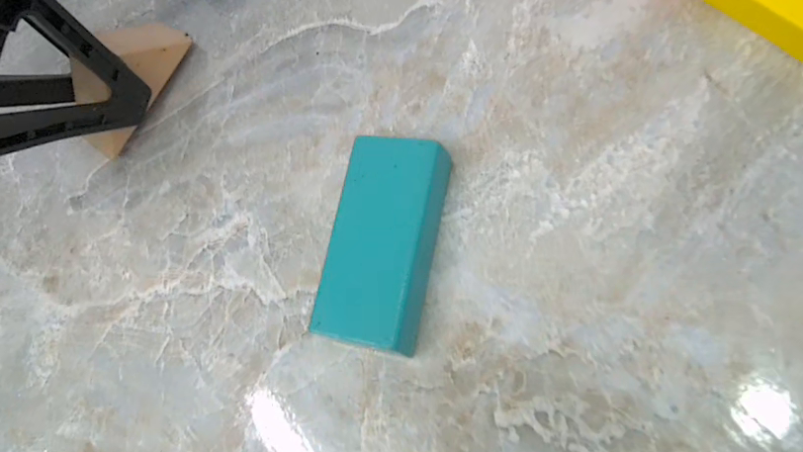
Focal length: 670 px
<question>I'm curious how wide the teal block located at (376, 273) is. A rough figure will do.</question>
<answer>0.03 m.</answer>
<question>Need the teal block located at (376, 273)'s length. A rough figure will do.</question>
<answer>0.06 m.</answer>
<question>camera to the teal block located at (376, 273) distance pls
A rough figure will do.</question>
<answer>0.19 m.</answer>
